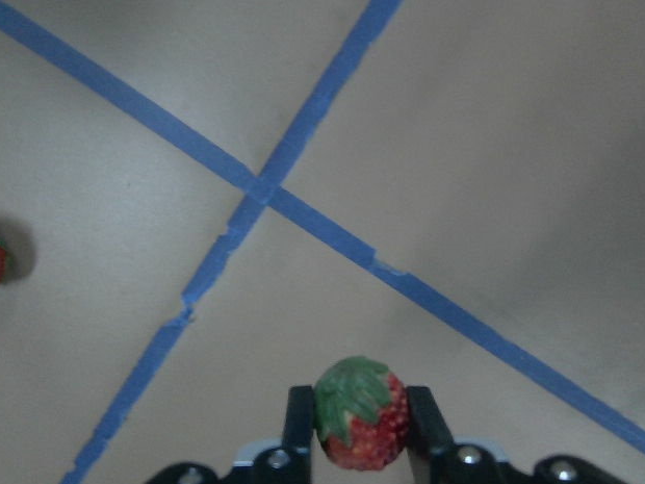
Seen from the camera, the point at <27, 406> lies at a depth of 23.0 cm.
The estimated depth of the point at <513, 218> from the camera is 19.9 cm.
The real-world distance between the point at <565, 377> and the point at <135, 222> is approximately 20.2 cm.
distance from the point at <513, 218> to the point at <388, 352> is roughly 7.9 cm
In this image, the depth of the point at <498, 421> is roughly 22.7 cm.
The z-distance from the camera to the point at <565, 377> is 21.9 cm.
